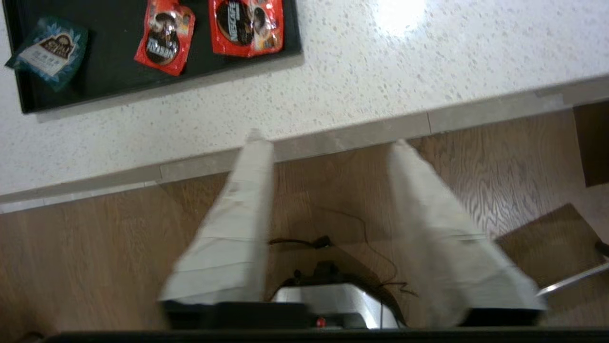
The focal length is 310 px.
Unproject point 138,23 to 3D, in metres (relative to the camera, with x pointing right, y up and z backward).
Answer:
(-0.183, 0.165, -0.338)

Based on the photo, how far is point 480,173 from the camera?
102.8 centimetres

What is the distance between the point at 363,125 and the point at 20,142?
1.438ft

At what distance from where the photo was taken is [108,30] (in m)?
0.349

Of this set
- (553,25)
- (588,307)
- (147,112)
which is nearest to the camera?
(553,25)

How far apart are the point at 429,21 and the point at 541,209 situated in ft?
3.389

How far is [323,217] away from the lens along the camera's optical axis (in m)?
1.122

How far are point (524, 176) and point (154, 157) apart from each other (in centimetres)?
111.3

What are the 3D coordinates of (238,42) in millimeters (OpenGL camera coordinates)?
(-63, 125, -295)

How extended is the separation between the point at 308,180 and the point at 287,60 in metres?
0.839

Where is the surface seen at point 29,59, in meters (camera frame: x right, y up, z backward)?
(-0.306, 0.126, -0.341)

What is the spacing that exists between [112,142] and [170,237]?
0.942 m

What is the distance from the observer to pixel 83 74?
361 millimetres

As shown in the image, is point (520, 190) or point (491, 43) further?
point (520, 190)

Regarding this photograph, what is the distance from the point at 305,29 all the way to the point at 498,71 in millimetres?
175

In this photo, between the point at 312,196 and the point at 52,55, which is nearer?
the point at 52,55

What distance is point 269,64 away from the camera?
30.8cm

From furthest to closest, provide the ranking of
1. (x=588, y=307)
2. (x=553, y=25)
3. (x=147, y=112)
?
(x=588, y=307)
(x=147, y=112)
(x=553, y=25)

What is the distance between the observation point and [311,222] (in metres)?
1.134

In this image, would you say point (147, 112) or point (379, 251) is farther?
point (379, 251)

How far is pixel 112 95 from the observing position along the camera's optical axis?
343 mm

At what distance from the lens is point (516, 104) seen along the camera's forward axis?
25.6 centimetres

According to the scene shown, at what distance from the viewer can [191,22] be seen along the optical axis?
31.3cm
